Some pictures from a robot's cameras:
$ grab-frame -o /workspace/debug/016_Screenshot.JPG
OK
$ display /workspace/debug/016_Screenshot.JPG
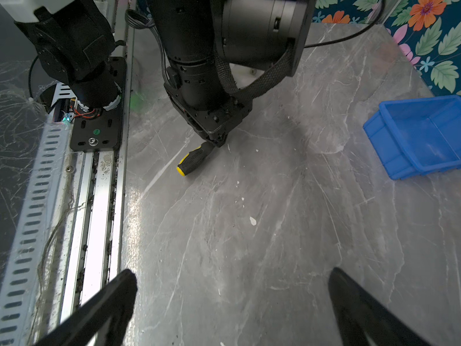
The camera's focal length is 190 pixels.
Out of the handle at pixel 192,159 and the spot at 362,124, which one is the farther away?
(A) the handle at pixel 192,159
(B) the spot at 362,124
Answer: (B)
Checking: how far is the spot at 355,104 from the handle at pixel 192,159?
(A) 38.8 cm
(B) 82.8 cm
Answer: (A)
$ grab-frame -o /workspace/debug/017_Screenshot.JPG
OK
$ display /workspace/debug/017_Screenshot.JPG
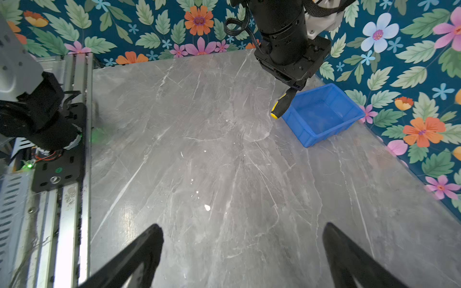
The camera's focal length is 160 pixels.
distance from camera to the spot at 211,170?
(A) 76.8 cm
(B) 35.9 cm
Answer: (B)
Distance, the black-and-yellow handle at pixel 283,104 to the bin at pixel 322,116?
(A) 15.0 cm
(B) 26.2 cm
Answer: (B)
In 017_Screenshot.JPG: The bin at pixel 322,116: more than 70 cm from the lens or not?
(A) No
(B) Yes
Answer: (A)
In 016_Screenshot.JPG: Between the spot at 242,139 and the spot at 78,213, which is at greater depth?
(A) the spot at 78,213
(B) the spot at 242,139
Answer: (B)
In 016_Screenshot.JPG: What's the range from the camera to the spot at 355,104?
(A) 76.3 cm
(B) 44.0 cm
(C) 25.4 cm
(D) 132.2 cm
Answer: (B)
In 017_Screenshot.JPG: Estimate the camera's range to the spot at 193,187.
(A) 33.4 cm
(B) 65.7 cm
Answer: (A)
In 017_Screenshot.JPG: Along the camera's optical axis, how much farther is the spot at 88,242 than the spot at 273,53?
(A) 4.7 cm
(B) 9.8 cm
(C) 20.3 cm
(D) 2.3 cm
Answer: (A)
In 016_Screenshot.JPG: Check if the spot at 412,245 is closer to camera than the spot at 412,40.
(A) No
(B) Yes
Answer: (B)
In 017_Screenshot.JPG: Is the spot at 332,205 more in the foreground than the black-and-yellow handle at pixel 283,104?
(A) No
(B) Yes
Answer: (A)
